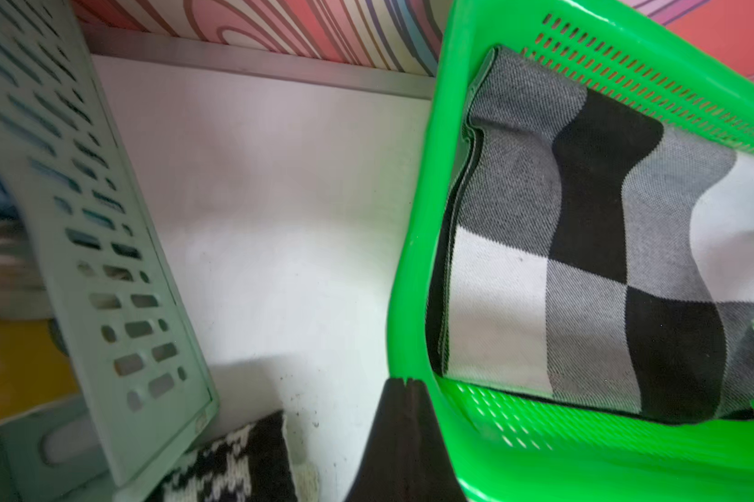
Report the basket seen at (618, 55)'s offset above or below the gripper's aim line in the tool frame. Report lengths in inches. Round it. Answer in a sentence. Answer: Shift 4 inches up to line up.
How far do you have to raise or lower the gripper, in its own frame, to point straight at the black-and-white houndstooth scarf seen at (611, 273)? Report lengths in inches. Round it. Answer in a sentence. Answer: The up/down move of the end effector in its own frame that lines it up with the black-and-white houndstooth scarf seen at (611, 273) is 2 inches down.
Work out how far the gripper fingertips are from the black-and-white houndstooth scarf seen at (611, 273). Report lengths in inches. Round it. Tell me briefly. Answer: Estimated at 8 inches.
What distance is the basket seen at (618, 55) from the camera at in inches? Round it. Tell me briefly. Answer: 8 inches or so.
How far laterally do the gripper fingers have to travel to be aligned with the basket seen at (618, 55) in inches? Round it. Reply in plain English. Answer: 5 inches to the right to line up with the basket seen at (618, 55).
